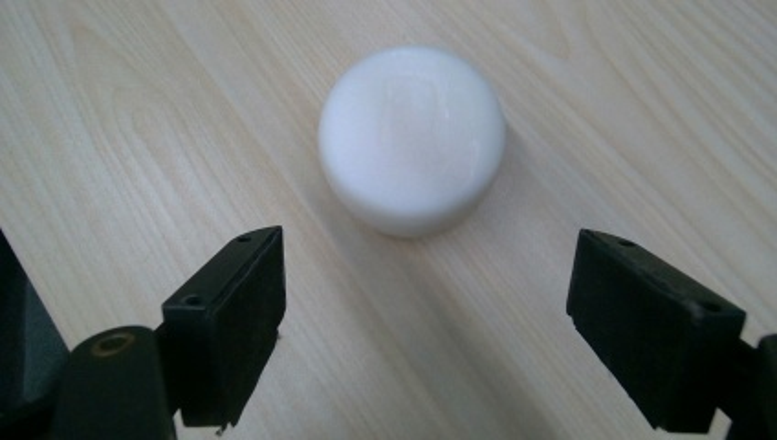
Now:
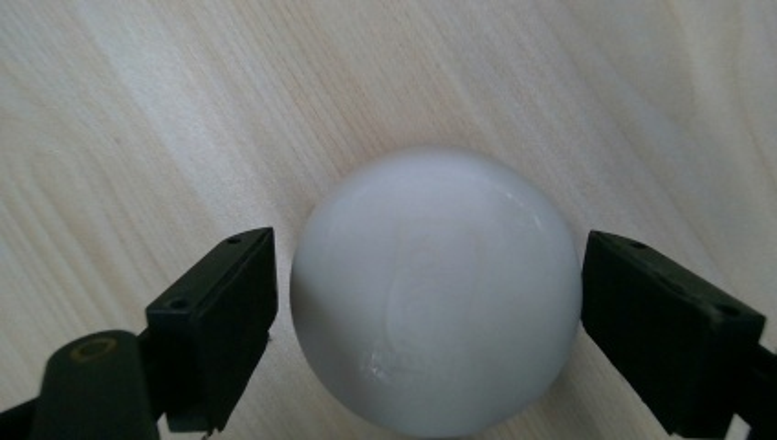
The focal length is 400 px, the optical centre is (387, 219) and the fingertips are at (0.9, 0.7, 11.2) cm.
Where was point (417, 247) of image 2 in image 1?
[397, 95]
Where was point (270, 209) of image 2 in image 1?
[298, 133]
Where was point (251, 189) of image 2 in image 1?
[285, 120]
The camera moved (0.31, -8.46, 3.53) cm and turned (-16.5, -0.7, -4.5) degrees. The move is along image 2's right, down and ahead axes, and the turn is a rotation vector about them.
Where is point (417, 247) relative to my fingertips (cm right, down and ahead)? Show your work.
Match in image 1: (397, 95)
Lens distortion: small
Corrected for the turn = (397, 95) rotated by (16.5, 0.7, 4.5) degrees = (420, -46)
Shift in y = -46 - 247 = -293 px
Pixels from centre = -46 - 219 = -265 px
Depth = (focal length * move down - pixels from centre * move ahead) / shift = (400 * (-8.46) - (-265) * 3.53) / (-293) = (-3384 - (-935.45)) / (-293) = -2448.55 / (-293) = 8.4 cm
Right of the camera = (x - centre x) * depth / focal length = (417 - 387) * 8.4 / 400 = 0.6 cm
Down from the camera = (y - centre y) * depth / focal length = (247 - 219) * 8.4 / 400 = 0.6 cm
Offset = (right, down, depth) - fingertips = (0.6, 0.6, 8.4) - (0.9, 0.7, 11.2) = (-0.3, -0.1, -2.8) cm
Between the fingers? maybe
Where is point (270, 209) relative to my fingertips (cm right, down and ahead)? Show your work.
Match in image 1: (298, 133)
Lens distortion: small
Corrected for the turn = (298, 133) rotated by (16.5, 0.7, 4.5) degrees = (306, -7)
Shift in y = -7 - 209 = -216 px
Pixels from centre = -7 - 219 = -226 px
Depth = (focal length * move down - pixels from centre * move ahead) / shift = (400 * (-8.46) - (-226) * 3.53) / (-216) = (-3384 - (-797.78)) / (-216) = -2586.22 / (-216) = 12.0 cm
Right of the camera = (x - centre x) * depth / focal length = (270 - 387) * 12.0 / 400 = -3.5 cm
Down from the camera = (y - centre y) * depth / focal length = (209 - 219) * 12.0 / 400 = -0.3 cm
Offset = (right, down, depth) - fingertips = (-3.5, -0.3, 12.0) - (0.9, 0.7, 11.2) = (-4.4, -1.0, 0.8) cm
Between the fingers? maybe
